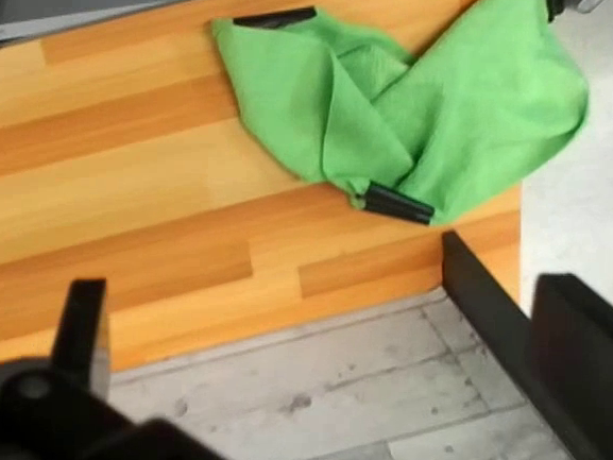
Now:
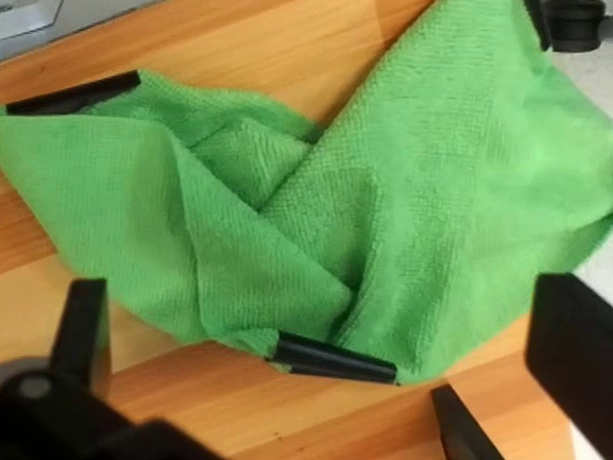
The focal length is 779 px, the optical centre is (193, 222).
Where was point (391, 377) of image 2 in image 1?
[427, 217]
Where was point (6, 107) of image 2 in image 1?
[233, 20]
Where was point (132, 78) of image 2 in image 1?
[310, 11]
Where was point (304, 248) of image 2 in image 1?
[393, 129]
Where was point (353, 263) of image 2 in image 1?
[419, 142]
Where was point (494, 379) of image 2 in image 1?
[486, 229]
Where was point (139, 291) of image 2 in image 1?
[286, 145]
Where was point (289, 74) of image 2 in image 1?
[399, 19]
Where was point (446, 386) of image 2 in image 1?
[453, 231]
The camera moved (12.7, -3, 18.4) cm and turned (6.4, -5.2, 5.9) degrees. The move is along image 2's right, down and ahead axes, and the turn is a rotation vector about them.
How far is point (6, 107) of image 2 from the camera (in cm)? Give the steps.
Same point in image 1: (233, 20)
Lens distortion: small
Without the rotation = (233, 20) rotated by (-6.4, 5.2, -5.9) degrees = (286, 103)
Parallax in x = 286 - 6 = 280 px
Pixels from centre = 286 - 193 = 93 px
Depth = (focal length · move right - pixels from centre · move ahead) / parallax = (779 · 12.7 - 93 · 18.4) / 280 = (9893.3 - 1711.2) / 280 = 8182.1 / 280 = 29.2 cm
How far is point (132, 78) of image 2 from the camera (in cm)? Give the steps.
Same point in image 1: (310, 11)
Lens distortion: small
Without the rotation = (310, 11) rotated by (-6.4, 5.2, -5.9) degrees = (362, 85)
Parallax in x = 362 - 132 = 230 px
Pixels from centre = 362 - 193 = 169 px
Depth = (focal length · move right - pixels from centre · move ahead) / parallax = (779 · 12.7 - 169 · 18.4) / 230 = (9893.3 - 3109.6) / 230 = 6783.7 / 230 = 29.5 cm
